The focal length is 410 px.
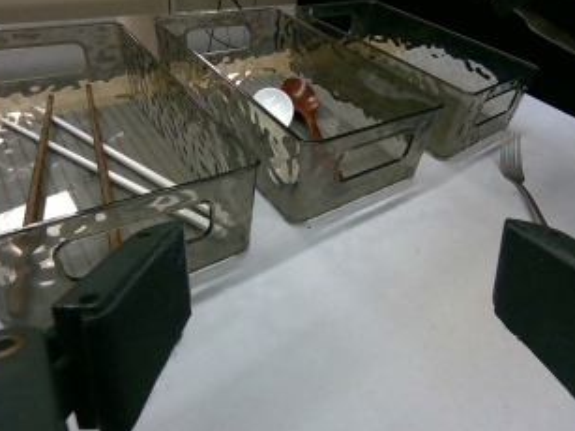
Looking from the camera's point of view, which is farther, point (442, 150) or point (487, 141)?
point (487, 141)

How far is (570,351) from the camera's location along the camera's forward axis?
73 millimetres

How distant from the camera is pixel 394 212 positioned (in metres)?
0.35

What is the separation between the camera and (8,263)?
0.19m

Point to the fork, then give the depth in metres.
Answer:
(517, 173), 0.406 metres

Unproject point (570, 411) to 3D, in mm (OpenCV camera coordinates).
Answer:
(167, 115, 229)

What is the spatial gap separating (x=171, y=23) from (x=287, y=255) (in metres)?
0.28

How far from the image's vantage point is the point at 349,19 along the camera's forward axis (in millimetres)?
569

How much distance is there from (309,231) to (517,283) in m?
0.23

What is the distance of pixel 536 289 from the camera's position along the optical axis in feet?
0.27

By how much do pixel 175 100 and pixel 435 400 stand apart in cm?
28.2

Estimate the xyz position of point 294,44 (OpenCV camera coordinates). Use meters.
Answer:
(0.010, -0.208, 0.492)

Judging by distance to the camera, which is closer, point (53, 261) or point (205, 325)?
point (53, 261)

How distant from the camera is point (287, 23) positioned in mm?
488

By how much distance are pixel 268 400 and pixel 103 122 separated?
303 millimetres

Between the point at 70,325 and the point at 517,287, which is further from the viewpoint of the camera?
the point at 517,287

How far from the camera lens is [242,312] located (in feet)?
0.84

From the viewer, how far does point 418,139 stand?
34.5 centimetres
